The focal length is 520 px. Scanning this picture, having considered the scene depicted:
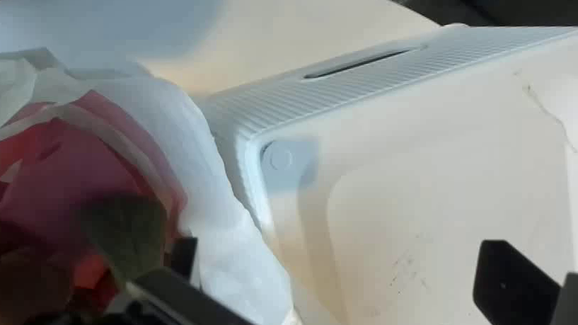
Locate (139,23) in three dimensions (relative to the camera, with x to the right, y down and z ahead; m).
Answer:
(-0.127, -0.118, 0.434)

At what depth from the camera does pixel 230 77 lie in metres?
0.466

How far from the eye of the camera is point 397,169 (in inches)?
14.13

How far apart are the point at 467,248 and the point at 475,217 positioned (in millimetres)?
24

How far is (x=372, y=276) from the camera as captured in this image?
37.2 centimetres

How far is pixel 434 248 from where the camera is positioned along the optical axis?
0.382 m

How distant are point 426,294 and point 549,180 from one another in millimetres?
122

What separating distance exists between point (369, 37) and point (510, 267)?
1.234ft

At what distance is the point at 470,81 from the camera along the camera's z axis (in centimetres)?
35.6

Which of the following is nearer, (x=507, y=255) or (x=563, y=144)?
(x=507, y=255)

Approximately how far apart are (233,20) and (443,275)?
0.271 m

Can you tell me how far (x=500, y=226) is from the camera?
39.5 cm

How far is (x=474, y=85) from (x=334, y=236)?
13.6cm

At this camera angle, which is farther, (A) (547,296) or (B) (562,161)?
(B) (562,161)

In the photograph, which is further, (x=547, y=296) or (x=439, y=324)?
(x=439, y=324)

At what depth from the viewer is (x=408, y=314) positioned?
38.8 centimetres

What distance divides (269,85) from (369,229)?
15.1 cm

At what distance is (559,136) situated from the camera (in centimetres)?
38.9

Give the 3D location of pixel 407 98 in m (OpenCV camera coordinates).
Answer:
(0.076, -0.041, 0.346)

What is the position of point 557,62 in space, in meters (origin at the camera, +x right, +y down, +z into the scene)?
(0.178, -0.066, 0.369)

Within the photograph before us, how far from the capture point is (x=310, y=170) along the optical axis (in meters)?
0.335
